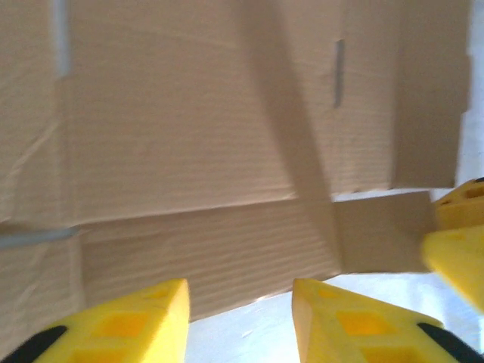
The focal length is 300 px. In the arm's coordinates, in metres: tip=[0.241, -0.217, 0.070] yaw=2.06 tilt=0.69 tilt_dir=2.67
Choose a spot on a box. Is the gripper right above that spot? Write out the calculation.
Box: pixel (184, 138)
Where the gripper would land: (175, 252)
Error right in the picture ~ 0.004 m
Error up in the picture ~ 0.052 m
Picture right, in the arm's axes = (cos(yaw), sin(yaw)) = (cos(2.06), sin(2.06)) = (-0.470, 0.883)
Picture up, in the arm's axes = (-sin(yaw), cos(yaw)) = (-0.883, -0.470)
Move = error right * picture right + error up * picture up = 0.004 * (-0.470, 0.883) + 0.052 * (-0.883, -0.470) = (-0.048, -0.021) m
Goal = tip + move = (0.241, -0.217) + (-0.048, -0.021) = (0.193, -0.238) m
Length of the move = sqrt((-0.048)**2 + (-0.021)**2) = 0.052 m
Lined up (within 0.02 m)? 0.052 >= 0.02, so no
